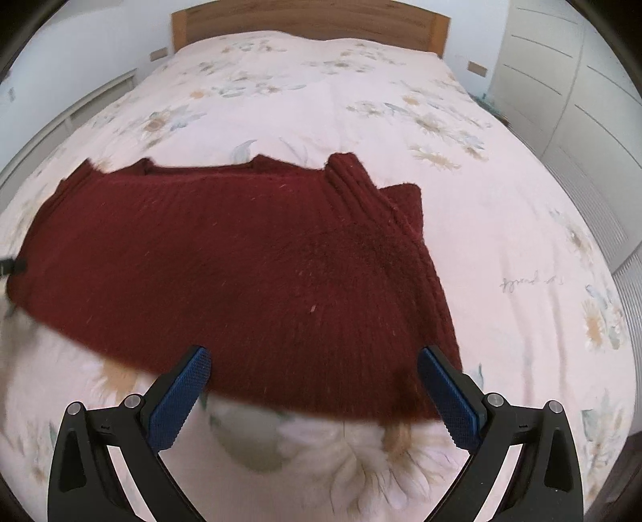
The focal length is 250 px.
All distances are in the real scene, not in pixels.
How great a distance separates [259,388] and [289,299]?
0.196 feet

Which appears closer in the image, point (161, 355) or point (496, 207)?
point (161, 355)

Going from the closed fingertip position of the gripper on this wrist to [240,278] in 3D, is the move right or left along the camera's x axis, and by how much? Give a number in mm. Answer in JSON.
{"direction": "left", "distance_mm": 52}

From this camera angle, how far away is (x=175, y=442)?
121 mm

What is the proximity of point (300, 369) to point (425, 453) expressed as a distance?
0.354ft

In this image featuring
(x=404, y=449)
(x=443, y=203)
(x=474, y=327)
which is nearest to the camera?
(x=404, y=449)

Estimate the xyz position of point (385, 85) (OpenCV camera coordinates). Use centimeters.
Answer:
(21.1, -57.5, 57.6)

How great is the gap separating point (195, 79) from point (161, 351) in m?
0.945

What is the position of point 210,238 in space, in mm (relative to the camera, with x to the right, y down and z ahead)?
(-80, -27, 175)

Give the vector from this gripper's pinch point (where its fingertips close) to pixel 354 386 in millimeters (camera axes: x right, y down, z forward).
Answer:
(22, 31, 10)

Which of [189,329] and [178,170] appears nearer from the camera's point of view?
[189,329]

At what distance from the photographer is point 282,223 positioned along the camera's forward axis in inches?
7.31

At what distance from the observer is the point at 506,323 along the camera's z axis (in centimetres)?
17.7

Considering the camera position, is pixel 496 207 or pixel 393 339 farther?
pixel 496 207

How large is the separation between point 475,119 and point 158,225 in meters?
0.805

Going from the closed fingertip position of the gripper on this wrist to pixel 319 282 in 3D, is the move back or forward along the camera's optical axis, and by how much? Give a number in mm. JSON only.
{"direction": "forward", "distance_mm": 34}

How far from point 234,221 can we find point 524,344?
0.924 ft

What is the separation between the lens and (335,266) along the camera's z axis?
6.65 inches

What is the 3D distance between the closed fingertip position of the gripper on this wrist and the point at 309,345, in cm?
1.9

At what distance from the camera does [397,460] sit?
4.91 inches

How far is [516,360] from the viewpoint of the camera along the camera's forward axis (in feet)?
0.517

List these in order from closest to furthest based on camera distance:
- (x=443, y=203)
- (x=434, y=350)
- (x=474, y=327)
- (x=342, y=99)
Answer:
(x=434, y=350), (x=474, y=327), (x=443, y=203), (x=342, y=99)

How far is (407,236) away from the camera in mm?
179

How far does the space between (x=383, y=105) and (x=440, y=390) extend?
55.7 cm

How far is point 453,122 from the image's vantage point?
44.4 centimetres

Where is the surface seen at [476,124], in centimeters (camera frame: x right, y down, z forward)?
(44.1, -41.1, 48.5)

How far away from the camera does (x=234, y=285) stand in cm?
16.0
